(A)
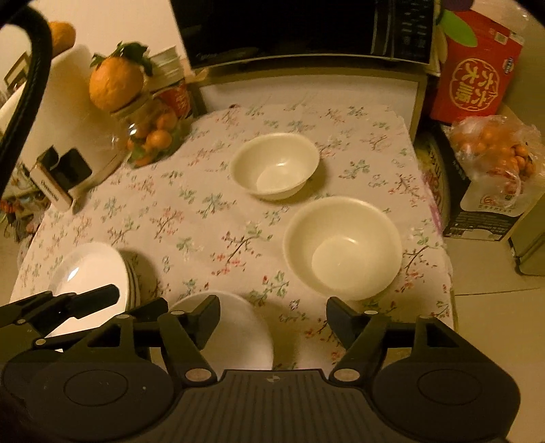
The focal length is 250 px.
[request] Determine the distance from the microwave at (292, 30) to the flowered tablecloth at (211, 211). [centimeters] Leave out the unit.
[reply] 32.1
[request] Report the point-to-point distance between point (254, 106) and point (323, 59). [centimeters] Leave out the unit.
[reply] 17.1
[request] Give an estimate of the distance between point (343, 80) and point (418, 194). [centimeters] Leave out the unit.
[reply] 28.2
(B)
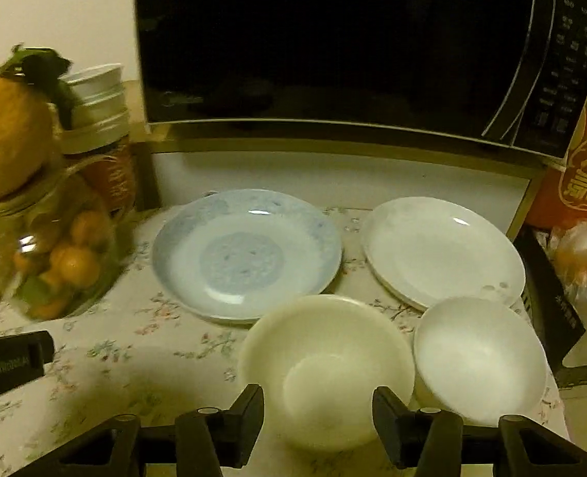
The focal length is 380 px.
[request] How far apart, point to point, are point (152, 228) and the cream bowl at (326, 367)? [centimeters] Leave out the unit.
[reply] 23.9
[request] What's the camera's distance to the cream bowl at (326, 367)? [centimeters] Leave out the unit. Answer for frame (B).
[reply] 27.5
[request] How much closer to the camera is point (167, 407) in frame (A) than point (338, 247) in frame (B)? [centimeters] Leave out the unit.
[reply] 30.5
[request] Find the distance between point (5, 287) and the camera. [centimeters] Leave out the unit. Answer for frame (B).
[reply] 32.8
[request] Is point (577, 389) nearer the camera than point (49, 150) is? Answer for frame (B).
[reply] No
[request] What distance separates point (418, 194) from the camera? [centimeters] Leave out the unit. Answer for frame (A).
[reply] 29.2
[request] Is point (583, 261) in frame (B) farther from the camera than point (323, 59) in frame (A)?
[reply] Yes
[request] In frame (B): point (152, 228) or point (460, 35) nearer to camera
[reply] point (460, 35)
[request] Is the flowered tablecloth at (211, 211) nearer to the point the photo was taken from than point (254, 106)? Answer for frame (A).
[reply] Yes
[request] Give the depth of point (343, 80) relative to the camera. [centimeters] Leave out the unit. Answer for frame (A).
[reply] 41.0
